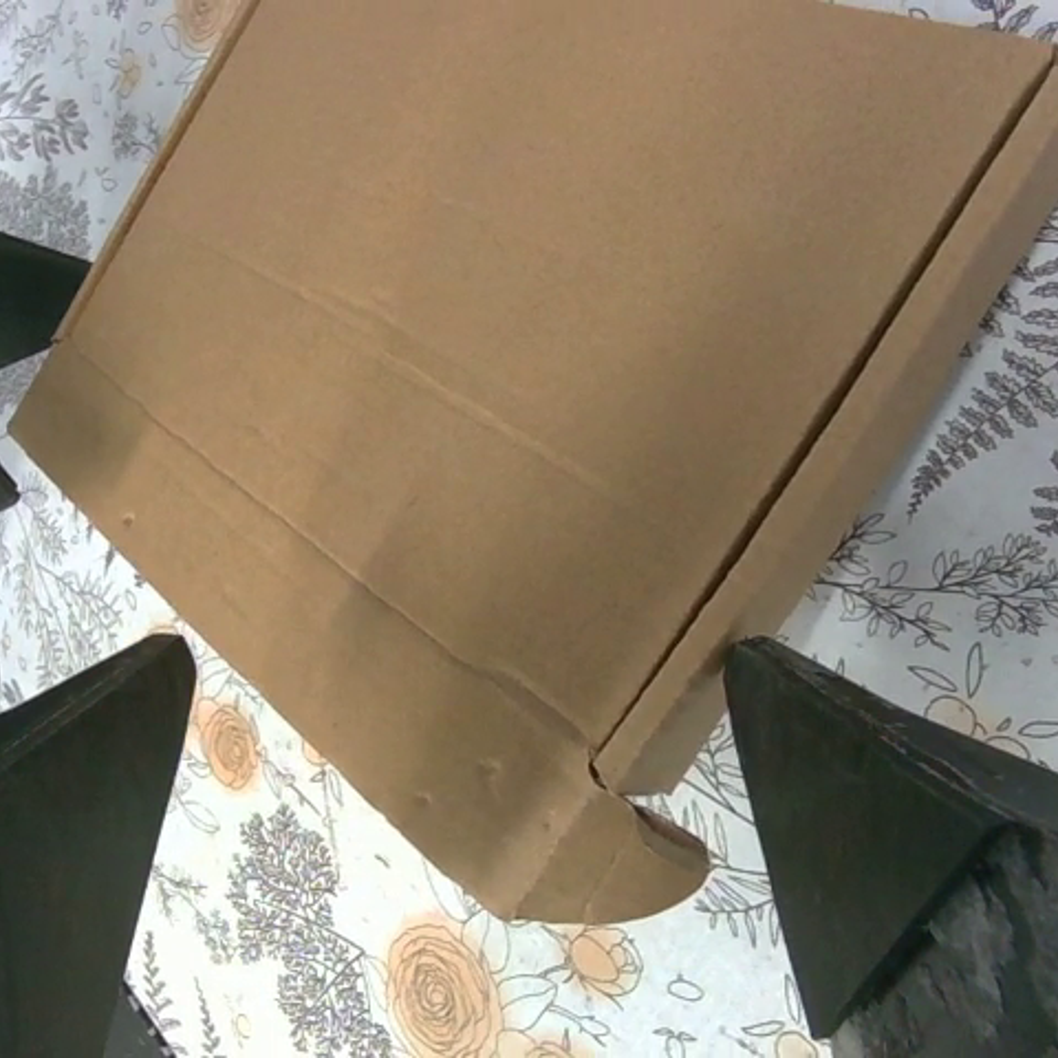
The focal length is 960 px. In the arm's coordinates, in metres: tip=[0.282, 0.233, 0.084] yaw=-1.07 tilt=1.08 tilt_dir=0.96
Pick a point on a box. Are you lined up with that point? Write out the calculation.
Box: at (547, 276)
Going straight down, the gripper lands at: (517, 650)
Offset right in the picture: about -0.001 m
Offset up in the picture: about 0.067 m
Picture right, in the arm's axes = (cos(yaw), sin(yaw)) = (cos(-1.07), sin(-1.07)) = (0.480, -0.877)
Picture up, in the arm's axes = (-sin(yaw), cos(yaw)) = (0.877, 0.480)
Move = offset right * picture right + offset up * picture up = -0.001 * (0.480, -0.877) + 0.067 * (0.877, 0.480) = (0.058, 0.033) m
Goal = tip + move = (0.282, 0.233) + (0.058, 0.033) = (0.340, 0.266) m
Length of the move = sqrt(0.058^2 + 0.033^2) = 0.067 m
Lined up (within 0.02 m)? 0.067 >= 0.02, so no
